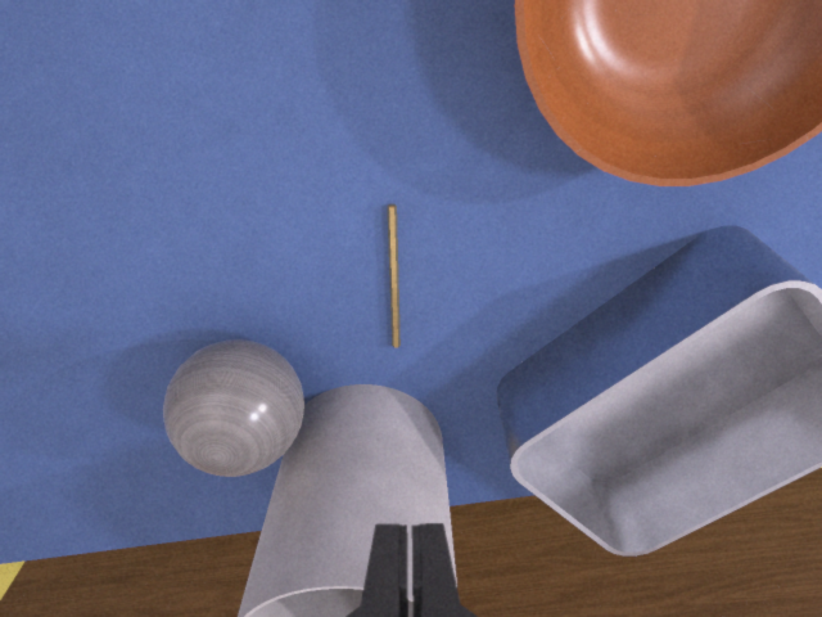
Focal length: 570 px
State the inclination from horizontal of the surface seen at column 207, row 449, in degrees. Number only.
9
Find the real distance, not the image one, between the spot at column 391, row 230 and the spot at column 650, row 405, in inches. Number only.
7
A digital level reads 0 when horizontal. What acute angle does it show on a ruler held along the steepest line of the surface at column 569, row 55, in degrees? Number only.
40
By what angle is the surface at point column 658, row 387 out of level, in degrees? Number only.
0
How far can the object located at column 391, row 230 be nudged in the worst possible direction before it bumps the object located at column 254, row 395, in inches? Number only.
2
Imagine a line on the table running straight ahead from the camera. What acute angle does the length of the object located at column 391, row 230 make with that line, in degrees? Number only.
0
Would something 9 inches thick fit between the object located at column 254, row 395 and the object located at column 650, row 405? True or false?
False
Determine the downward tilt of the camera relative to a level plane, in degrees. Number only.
58
